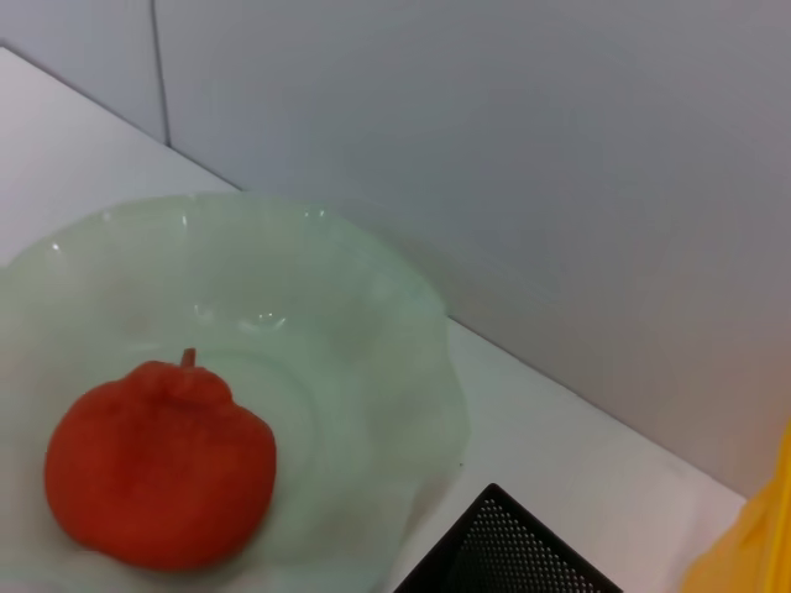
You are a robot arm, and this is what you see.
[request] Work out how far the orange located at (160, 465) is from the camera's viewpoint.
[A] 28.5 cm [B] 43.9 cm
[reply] A
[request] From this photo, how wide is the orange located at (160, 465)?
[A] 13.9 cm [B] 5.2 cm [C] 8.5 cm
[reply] C
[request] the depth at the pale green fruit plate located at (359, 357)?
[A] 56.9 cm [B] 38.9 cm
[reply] B
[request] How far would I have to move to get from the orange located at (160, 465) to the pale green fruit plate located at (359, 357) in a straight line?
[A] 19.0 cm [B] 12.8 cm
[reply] B
